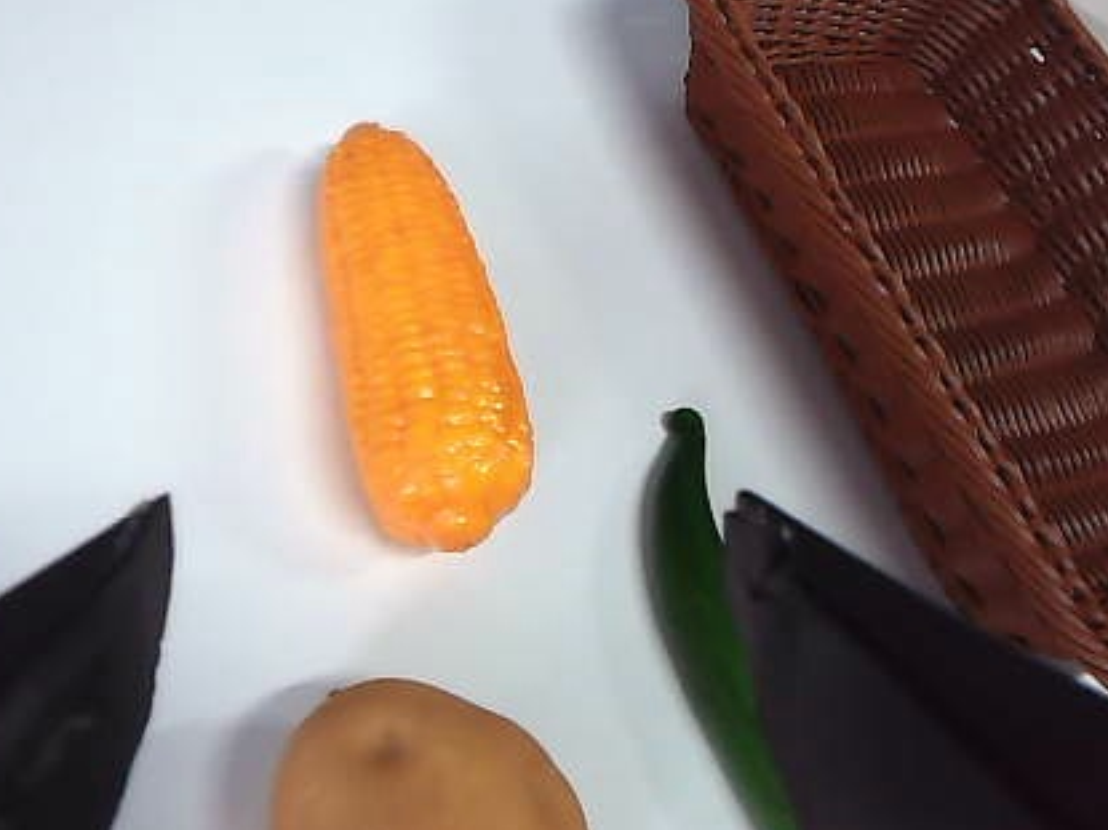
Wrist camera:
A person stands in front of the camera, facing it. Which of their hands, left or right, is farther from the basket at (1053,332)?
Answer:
Right.
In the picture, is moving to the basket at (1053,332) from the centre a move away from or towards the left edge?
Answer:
Away from.
